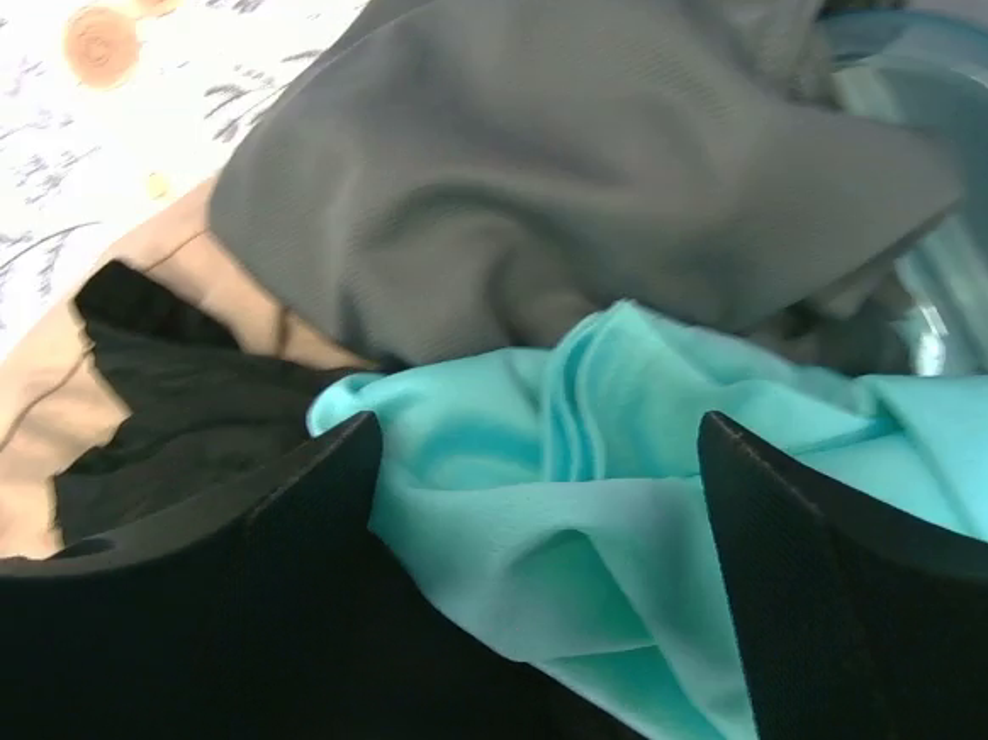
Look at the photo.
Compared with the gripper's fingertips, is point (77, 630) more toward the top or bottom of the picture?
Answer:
Bottom
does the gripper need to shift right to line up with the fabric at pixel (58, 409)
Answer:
Nope
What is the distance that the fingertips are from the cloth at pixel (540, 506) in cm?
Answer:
3
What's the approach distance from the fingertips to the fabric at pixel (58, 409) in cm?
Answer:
3
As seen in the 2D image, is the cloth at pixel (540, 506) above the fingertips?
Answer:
Nope
